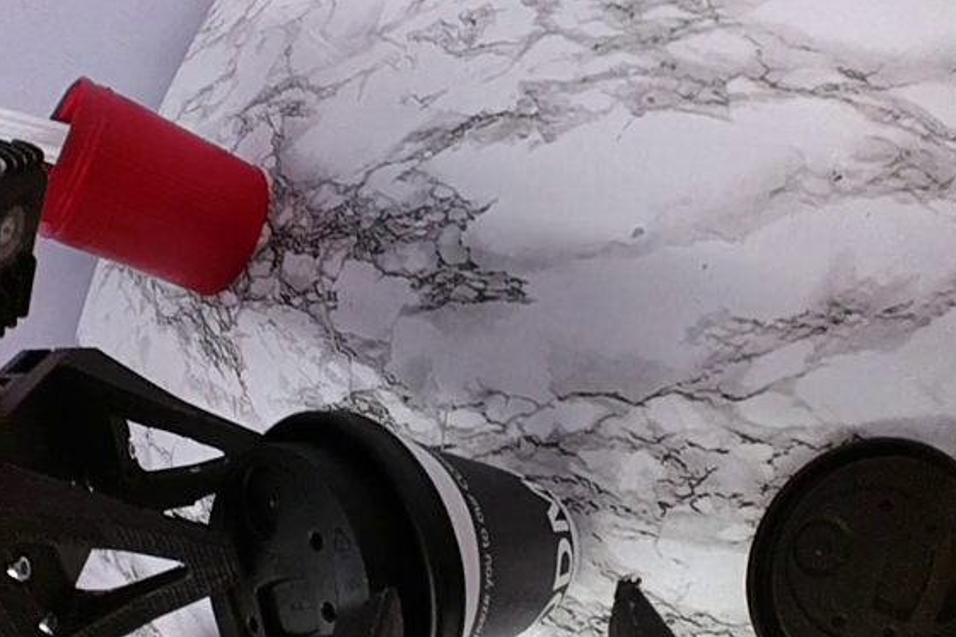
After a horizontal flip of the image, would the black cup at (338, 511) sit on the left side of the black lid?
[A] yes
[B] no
[B]
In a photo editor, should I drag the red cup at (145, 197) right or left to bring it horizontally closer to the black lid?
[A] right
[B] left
[A]
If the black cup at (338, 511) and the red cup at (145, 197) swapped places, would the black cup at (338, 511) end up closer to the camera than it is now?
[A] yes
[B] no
[B]
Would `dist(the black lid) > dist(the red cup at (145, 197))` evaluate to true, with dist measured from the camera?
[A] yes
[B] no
[B]
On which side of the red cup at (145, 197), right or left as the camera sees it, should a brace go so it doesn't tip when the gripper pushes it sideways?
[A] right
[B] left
[B]
